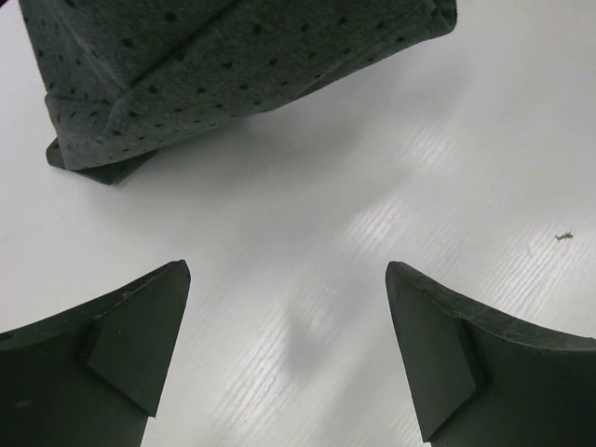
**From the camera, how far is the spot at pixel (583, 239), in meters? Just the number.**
0.269

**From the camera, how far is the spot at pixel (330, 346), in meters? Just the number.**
0.268

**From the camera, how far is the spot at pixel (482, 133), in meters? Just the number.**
0.302

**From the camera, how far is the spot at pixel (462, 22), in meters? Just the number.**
0.335

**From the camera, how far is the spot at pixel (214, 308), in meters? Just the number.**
0.286

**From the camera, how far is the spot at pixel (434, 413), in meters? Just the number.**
0.102

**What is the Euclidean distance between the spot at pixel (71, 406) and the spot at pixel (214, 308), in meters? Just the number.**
0.211

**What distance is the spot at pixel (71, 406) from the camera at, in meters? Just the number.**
0.077

